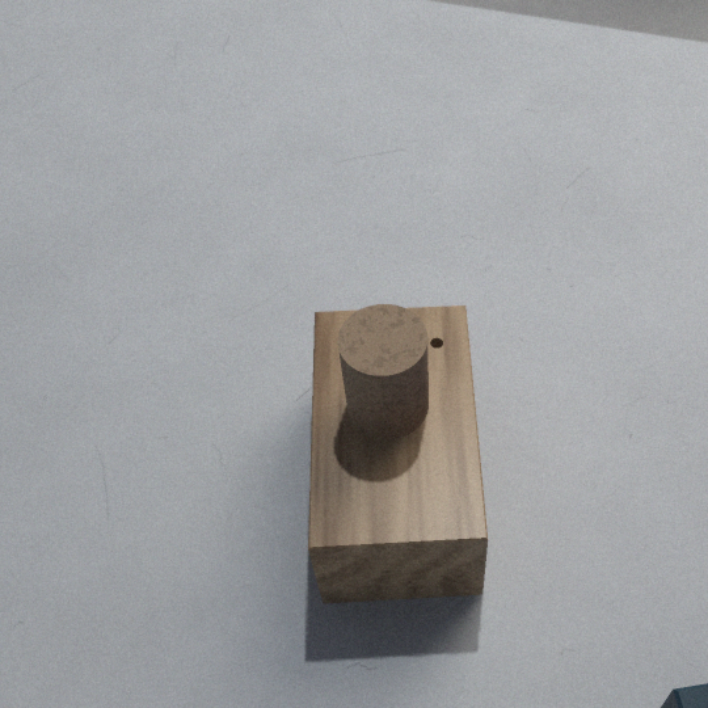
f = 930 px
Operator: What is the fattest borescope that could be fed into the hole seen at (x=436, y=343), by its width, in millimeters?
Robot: 4
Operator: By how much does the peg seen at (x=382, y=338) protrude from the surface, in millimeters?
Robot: 33
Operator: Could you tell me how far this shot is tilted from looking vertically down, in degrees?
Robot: 36
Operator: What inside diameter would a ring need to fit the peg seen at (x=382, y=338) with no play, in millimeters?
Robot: 24
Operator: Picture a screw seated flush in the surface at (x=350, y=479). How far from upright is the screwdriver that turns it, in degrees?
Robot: 0
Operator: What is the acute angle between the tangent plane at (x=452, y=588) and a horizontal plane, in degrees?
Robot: 90
